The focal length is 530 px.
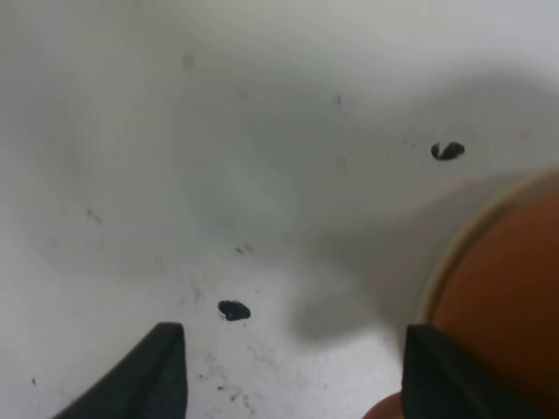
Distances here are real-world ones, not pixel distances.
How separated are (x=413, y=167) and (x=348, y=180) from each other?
0.02 meters

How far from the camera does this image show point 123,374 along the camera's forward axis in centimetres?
9.5

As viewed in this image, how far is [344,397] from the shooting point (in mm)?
164

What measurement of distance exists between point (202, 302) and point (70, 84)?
7.1 centimetres

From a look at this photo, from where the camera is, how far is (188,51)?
14.7cm

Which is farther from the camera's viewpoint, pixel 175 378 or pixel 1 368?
pixel 1 368

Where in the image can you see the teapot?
(511, 298)

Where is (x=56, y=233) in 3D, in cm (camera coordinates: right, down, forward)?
(-6.4, 0.6, 14.9)

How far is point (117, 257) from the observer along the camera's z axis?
5.97 inches

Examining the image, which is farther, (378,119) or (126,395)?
(378,119)

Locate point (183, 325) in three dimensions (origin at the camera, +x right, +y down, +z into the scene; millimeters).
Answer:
(-29, 33, 156)

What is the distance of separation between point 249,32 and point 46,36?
54 millimetres

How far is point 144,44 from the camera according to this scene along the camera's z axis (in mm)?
145

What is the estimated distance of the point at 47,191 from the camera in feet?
0.48

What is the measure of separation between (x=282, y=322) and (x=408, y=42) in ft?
0.29

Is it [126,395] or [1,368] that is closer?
[126,395]

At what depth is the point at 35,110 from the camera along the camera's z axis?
0.14 m

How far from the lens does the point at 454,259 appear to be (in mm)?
156
